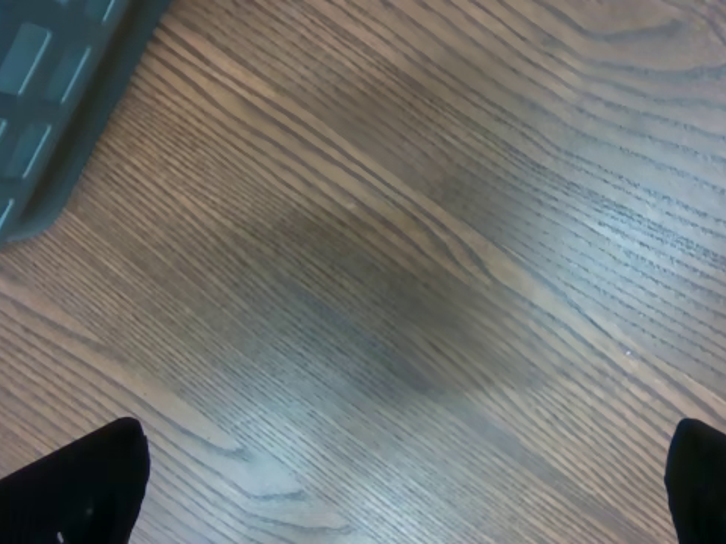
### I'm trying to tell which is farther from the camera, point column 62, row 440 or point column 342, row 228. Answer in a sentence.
Point column 62, row 440 is deeper.

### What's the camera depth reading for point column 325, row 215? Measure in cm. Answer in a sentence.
It's about 24.0 centimeters away.

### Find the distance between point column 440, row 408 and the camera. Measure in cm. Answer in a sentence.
I'd say 24.1 centimeters.

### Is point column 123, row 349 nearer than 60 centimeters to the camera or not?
yep

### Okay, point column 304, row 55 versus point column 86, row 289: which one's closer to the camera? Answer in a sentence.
Pretty sure it's point column 304, row 55.

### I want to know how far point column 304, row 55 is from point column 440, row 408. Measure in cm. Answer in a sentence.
That's roughly 18.2 centimeters.

